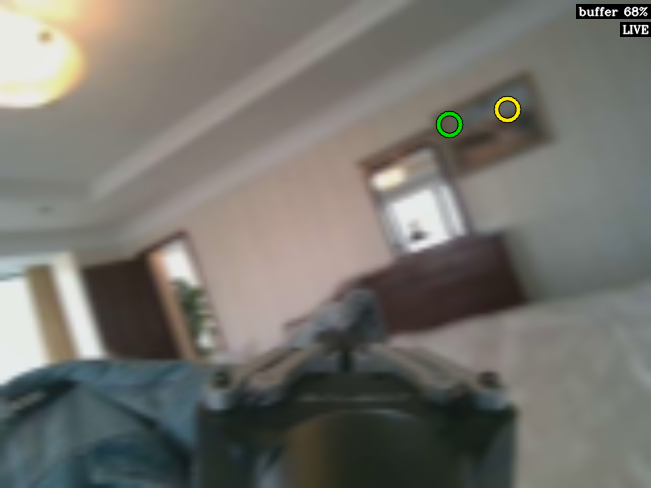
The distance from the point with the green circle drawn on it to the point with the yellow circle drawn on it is 0.45 m.
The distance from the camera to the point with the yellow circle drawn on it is 3.16 m.
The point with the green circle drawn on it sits 3.35 m from the camera.
